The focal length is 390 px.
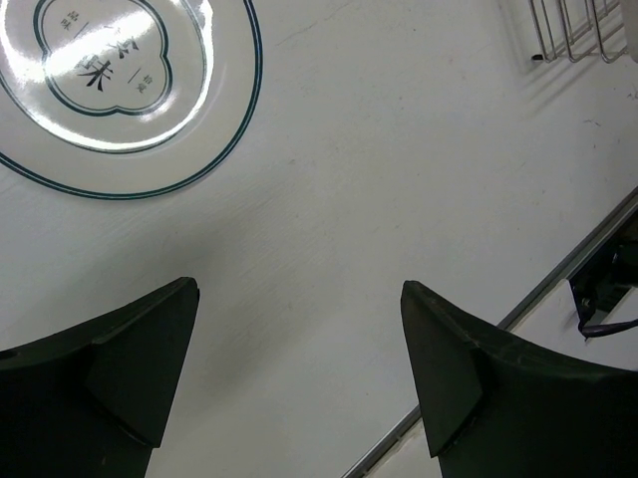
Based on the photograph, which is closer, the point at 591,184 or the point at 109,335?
the point at 109,335

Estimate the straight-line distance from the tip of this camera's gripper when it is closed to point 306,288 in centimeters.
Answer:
19.3

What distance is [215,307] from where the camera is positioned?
0.31m

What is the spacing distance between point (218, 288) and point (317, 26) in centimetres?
21.5

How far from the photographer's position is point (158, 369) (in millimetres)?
114

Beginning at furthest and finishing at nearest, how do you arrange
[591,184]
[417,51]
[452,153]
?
[591,184] → [452,153] → [417,51]

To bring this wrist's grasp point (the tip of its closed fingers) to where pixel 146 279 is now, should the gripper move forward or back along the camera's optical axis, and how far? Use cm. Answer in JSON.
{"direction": "forward", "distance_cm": 13.2}

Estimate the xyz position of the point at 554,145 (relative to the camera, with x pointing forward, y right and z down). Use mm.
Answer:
(442, 277, -111)

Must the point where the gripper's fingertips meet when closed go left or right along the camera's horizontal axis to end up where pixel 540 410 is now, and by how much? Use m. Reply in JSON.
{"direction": "right", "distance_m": 0.039}

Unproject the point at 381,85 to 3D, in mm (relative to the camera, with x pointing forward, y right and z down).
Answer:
(330, 59, -134)

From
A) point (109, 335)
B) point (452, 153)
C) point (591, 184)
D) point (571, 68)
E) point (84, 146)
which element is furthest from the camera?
point (591, 184)

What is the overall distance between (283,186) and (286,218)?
1.02 inches

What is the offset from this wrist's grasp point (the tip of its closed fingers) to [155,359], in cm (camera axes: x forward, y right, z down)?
(-3.7, -4.0, 1.7)

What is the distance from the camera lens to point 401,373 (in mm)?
413

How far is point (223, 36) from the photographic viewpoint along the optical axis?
0.881 ft

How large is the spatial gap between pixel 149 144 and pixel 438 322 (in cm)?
23.2

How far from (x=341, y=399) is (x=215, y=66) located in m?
0.32

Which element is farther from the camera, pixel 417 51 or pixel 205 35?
pixel 417 51

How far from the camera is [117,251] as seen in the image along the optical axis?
26.9 cm

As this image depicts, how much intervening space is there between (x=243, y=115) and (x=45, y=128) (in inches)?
4.95

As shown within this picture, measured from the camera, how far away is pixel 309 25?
293 mm

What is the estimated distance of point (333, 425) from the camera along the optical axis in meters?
0.39

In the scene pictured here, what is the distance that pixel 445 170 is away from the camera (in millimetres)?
380

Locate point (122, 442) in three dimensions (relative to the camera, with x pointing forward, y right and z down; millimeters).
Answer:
(94, -46, 49)

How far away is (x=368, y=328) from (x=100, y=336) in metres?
0.32

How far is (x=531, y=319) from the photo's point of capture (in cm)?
48.2

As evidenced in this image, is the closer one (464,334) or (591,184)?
(464,334)
